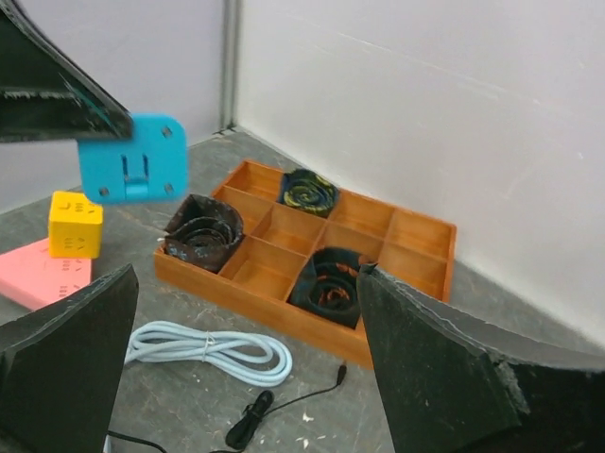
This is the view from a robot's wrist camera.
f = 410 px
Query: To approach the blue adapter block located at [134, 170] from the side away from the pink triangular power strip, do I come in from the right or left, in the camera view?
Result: right
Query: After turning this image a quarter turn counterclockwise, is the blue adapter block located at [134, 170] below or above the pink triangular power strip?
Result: above
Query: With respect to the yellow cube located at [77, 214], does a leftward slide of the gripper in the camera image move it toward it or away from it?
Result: toward it
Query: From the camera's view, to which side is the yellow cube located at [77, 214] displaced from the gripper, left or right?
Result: left
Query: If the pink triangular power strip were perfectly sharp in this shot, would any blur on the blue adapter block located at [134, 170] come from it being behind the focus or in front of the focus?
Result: in front of the focus
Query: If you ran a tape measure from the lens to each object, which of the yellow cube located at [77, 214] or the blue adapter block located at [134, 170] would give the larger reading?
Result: the yellow cube
